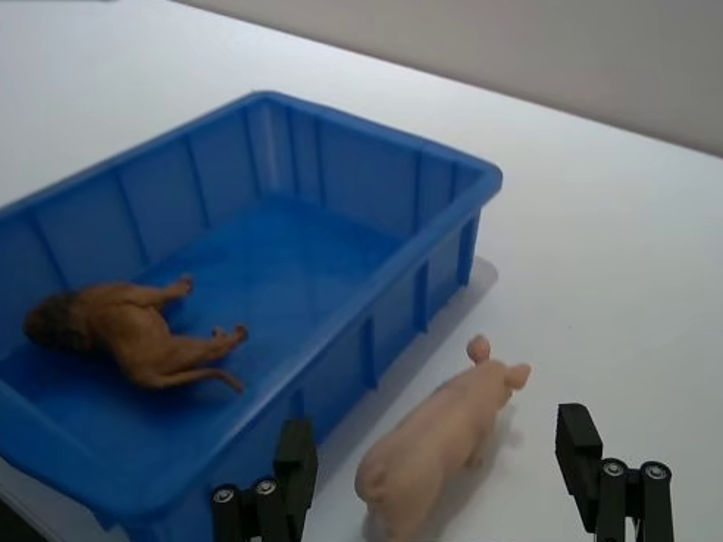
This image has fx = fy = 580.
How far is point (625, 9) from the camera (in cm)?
48.5
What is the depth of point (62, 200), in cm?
28.0
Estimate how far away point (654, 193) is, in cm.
44.6
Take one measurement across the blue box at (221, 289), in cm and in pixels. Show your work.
Real size ≈ 17.9 cm
Edge pixels: (88, 170), (352, 406)
Apparent size = sqrt((352 - 88)^2 + (406 - 170)^2) = 354 px
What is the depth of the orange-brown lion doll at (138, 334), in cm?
26.8
